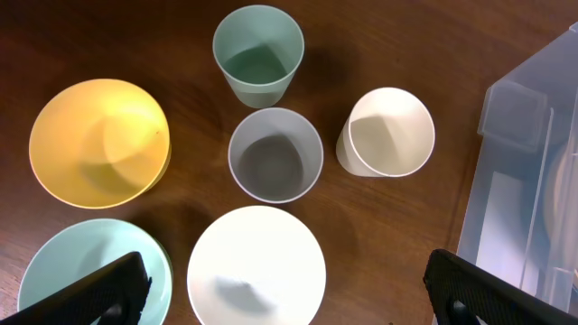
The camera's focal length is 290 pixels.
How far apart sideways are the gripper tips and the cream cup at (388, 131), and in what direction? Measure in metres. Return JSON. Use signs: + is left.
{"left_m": -0.104}

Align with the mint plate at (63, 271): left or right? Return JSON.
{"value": "left"}

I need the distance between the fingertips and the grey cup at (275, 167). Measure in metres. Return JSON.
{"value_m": 0.221}

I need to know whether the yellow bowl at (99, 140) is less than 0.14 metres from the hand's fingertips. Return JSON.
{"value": false}

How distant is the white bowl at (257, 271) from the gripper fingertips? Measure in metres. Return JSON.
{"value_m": 0.213}

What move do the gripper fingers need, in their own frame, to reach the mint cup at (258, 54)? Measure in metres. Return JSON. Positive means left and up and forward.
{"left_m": 0.033, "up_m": 0.039, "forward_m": 0.260}

